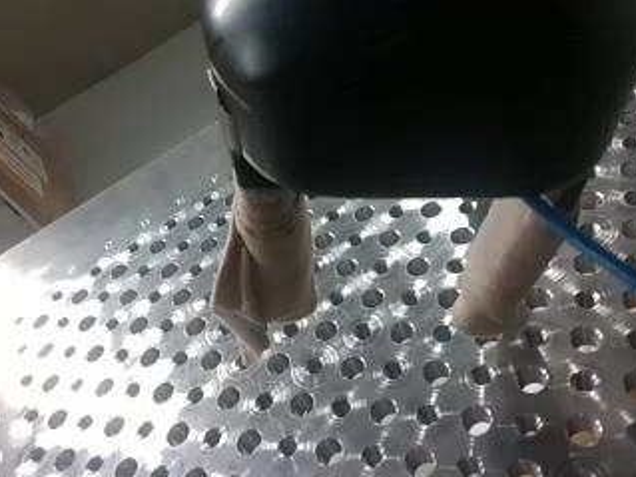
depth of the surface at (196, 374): 22.0 cm
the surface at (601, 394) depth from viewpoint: 15.9 cm
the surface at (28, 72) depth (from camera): 211.1 cm
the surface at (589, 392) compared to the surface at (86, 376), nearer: the surface at (589, 392)
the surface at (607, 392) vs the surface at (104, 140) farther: the surface at (104, 140)
